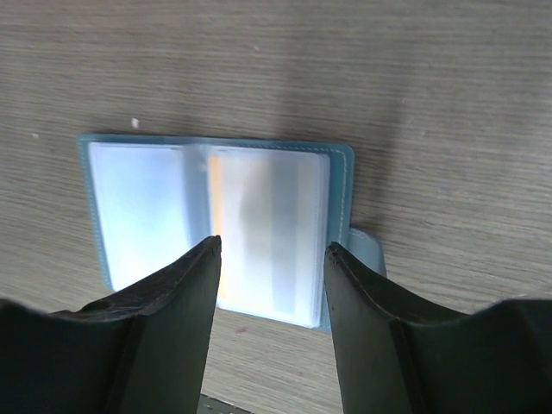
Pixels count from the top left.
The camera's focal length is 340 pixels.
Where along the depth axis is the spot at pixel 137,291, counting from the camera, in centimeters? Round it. It's about 9 cm away.
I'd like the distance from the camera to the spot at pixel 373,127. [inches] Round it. Estimated at 6 in.
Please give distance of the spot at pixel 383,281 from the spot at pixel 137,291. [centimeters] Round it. Approximately 7 cm.
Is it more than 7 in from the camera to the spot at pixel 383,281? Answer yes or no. No
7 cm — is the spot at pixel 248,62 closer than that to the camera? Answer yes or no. No
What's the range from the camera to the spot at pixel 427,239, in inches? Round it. I'd say 6 in.
